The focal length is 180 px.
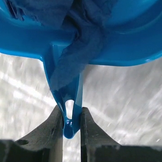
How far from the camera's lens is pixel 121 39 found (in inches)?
4.03

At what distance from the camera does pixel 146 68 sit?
5.95 inches

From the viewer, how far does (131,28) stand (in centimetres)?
10.5

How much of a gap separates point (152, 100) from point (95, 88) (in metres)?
0.058

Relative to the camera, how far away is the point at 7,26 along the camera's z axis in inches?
4.32

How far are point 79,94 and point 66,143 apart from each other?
0.131m

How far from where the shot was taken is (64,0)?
92 mm

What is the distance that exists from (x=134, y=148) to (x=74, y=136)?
19.2 cm

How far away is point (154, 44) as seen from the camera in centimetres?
9.0

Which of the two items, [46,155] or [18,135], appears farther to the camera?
[18,135]

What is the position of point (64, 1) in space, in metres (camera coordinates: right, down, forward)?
(-0.008, -0.040, 0.092)

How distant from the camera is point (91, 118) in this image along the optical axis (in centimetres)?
11.3

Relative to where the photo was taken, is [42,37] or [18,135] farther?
[18,135]

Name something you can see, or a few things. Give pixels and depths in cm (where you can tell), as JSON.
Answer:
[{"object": "handle", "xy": [68, 115]}, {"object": "pan", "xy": [155, 29], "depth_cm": 9.6}, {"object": "dark-blue paper scrap", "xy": [89, 40], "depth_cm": 9.7}]

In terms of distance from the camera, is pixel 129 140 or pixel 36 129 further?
pixel 129 140

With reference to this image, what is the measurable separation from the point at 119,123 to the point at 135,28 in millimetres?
122

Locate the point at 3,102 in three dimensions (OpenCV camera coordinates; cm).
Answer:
(-8.2, 2.3, 18.7)

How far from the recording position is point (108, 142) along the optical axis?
0.258 feet
